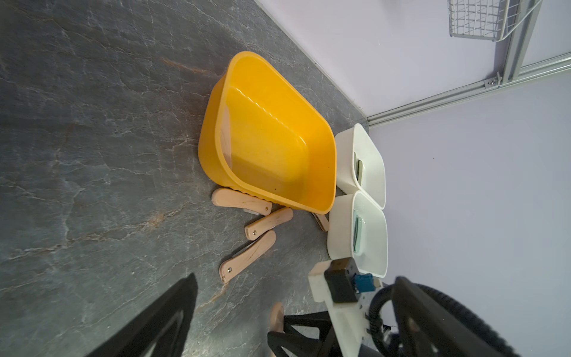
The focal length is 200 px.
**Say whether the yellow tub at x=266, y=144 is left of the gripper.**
yes

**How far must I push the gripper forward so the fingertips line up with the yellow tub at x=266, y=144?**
0.264 m

